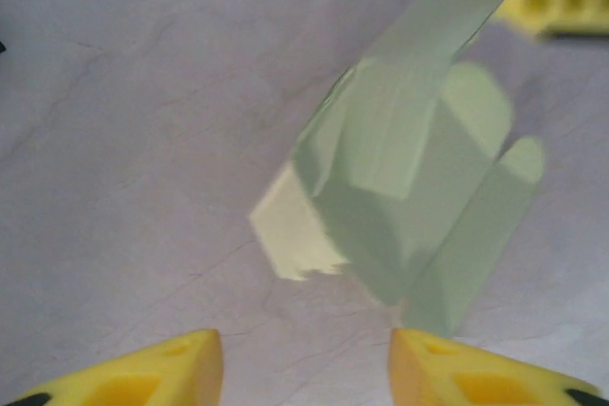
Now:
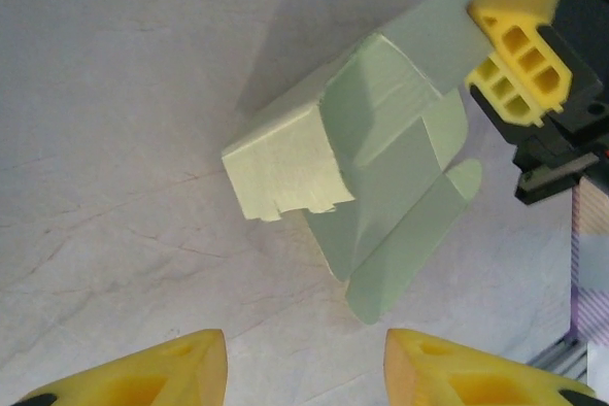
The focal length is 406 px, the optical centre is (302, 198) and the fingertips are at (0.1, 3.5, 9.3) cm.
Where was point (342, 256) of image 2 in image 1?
[384, 286]
